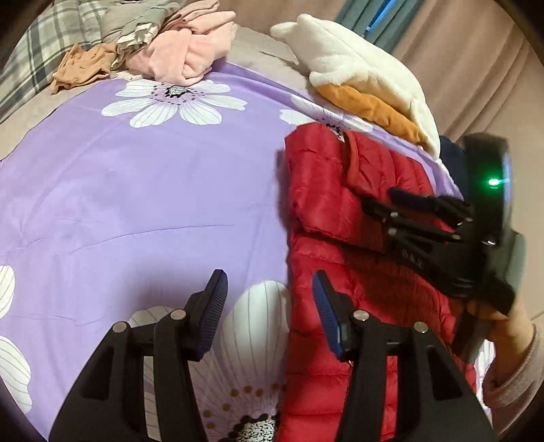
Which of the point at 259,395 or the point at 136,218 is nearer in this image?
the point at 259,395

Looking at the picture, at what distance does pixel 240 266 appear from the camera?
184mm

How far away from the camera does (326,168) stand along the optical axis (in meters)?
0.221

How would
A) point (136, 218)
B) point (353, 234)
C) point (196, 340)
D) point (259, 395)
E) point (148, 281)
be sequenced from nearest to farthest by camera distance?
point (196, 340) < point (259, 395) < point (148, 281) < point (136, 218) < point (353, 234)

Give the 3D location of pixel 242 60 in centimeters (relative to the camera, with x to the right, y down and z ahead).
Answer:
(-7.7, -42.5, 42.0)

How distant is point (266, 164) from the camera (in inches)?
11.13

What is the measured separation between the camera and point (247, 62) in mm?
422

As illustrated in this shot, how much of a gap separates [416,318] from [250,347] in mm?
190

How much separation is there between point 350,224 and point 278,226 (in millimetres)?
77

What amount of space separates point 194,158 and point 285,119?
0.790 feet

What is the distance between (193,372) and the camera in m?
0.117

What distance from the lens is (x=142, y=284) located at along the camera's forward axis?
0.141 metres

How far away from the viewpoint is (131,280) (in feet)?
0.455

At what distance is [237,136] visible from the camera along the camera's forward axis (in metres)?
0.297

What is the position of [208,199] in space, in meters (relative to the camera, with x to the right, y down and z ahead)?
(-0.067, -0.026, 0.213)

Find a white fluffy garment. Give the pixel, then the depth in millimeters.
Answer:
[367, 71], 371 millimeters

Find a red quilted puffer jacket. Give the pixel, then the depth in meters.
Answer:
[340,217], 0.202 meters

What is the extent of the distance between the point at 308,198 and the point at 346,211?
43 millimetres

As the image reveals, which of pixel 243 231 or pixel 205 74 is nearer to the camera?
pixel 243 231
